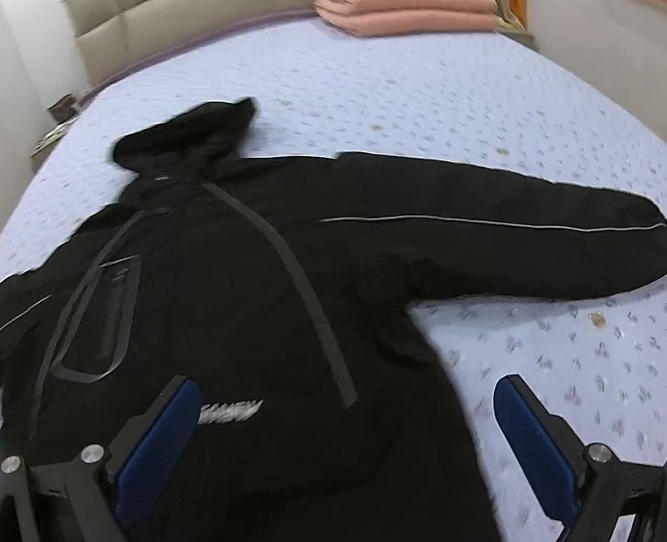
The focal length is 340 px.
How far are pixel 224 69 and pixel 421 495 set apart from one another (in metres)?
1.167

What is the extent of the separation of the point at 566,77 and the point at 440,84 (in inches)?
17.69

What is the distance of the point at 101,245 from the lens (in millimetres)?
436

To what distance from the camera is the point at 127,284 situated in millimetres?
379

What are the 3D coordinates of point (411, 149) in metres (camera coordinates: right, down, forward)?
(0.118, -0.188, 0.497)

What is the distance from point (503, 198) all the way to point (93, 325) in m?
0.530

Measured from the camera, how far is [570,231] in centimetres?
33.3

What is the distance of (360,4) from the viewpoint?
2.976 ft

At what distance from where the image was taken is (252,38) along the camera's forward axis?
117.1 centimetres

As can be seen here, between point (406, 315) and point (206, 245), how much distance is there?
0.249 m

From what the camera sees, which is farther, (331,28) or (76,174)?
(331,28)

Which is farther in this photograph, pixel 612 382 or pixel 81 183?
pixel 81 183

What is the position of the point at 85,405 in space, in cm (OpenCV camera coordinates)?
(-26.3, 13.6, 27.1)

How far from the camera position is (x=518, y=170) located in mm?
445

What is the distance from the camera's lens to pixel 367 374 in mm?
270

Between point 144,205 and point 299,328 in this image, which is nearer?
point 299,328

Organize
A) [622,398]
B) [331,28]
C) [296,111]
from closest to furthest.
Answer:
[622,398], [296,111], [331,28]

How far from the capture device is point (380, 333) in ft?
0.964

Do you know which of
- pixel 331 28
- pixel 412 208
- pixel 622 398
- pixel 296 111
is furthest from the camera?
pixel 331 28

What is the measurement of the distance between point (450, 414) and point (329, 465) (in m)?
0.101

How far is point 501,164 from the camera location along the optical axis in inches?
18.01

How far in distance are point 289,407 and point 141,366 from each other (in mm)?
168

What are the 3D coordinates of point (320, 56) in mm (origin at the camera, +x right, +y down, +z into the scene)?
(-41, -623, 858)
